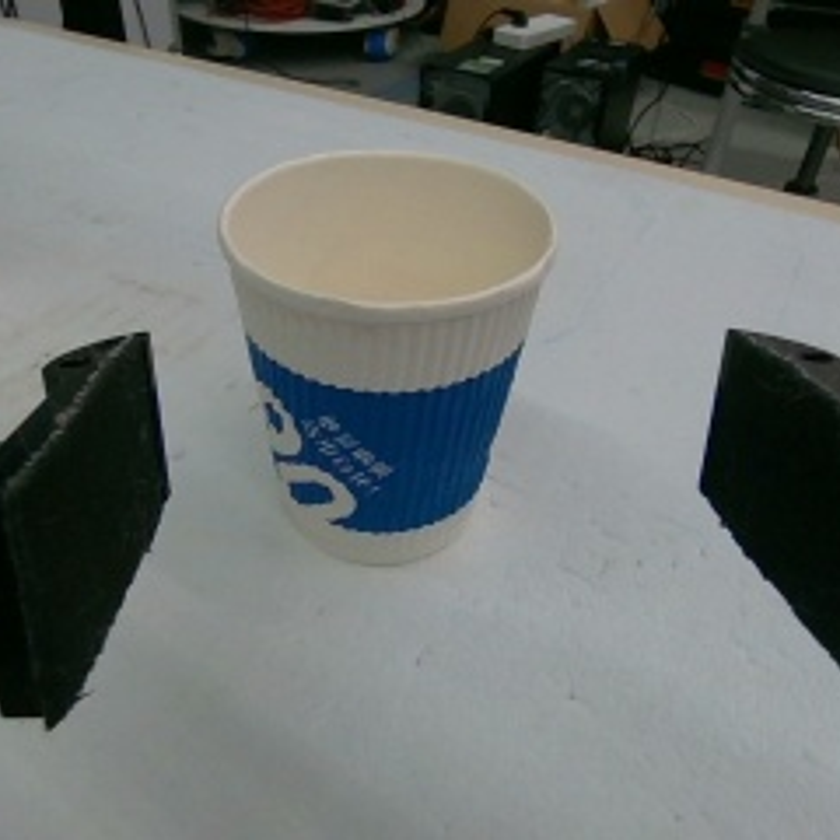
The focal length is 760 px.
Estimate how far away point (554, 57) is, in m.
1.768
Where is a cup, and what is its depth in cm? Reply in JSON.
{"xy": [386, 246], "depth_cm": 21.7}
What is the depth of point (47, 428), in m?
0.082
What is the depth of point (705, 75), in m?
2.420
